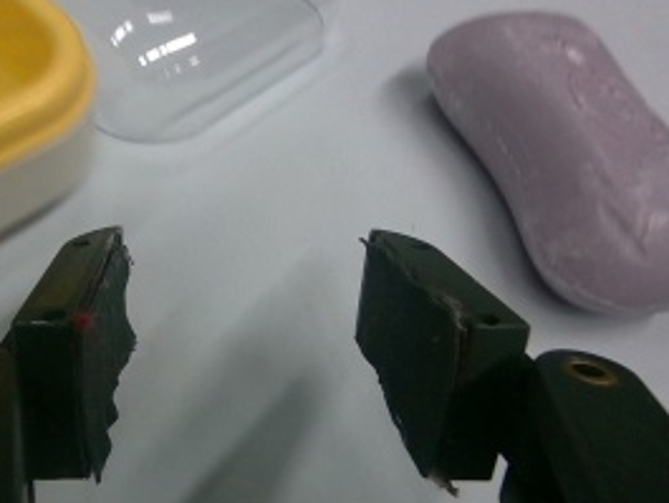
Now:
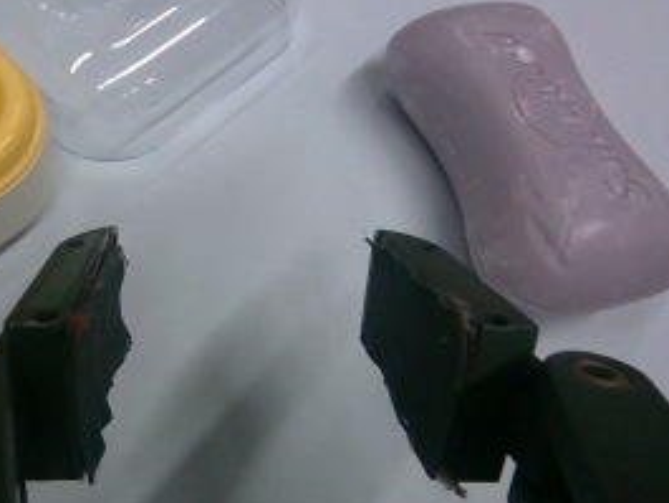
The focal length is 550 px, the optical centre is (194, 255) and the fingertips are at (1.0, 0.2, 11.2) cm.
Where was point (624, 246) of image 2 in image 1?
out of view
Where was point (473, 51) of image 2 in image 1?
[525, 50]
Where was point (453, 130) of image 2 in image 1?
[506, 125]
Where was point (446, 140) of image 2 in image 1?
[497, 137]
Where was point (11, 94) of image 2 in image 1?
[59, 42]
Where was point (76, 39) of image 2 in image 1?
[120, 8]
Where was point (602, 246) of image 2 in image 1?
out of view
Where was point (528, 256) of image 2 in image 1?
[603, 246]
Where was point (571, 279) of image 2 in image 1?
[652, 269]
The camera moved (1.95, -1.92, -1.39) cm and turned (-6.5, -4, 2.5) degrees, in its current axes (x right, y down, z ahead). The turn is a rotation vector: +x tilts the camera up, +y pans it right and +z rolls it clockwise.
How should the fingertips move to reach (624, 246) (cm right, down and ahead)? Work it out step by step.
Same point in image 1: out of view, so can't triangulate
Depth ~ 12.0 cm
Right of the camera = (x - centre x) * depth / focal length = (624 - 194) * 12.0 / 550 = 9.4 cm
Down from the camera = (y - centre y) * depth / focal length = (246 - 255) * 12.0 / 550 = -0.2 cm
From the fingertips = (right, down, depth) - fingertips = (9.4, -0.2, 12.0) - (1.0, 0.2, 11.2) = (8.4, -0.4, 0.8) cm
Between the fingers? no
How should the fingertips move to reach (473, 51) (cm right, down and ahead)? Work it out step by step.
Same point in image 1: (525, 50)
Lens distortion: small
Without the rotation = (525, 50) rotated by (6.5, 4, -2.5) degrees = (588, -54)
Parallax in x = 588 - 473 = 115 px
Pixels from centre = 588 - 194 = 394 px
Depth = (focal length * move right - pixels from centre * move ahead) / parallax = (550 * 1.95 - 394 * (-1.39)) / 115 = (1072.5 - (-547.66)) / 115 = 1620.16 / 115 = 14.1 cm
Right of the camera = (x - centre x) * depth / focal length = (473 - 194) * 14.1 / 550 = 7.2 cm
Down from the camera = (y - centre y) * depth / focal length = (51 - 255) * 14.1 / 550 = -5.2 cm
From the fingertips = (right, down, depth) - fingertips = (7.2, -5.2, 14.1) - (1.0, 0.2, 11.2) = (6.2, -5.4, 2.9) cm
Between the fingers? no
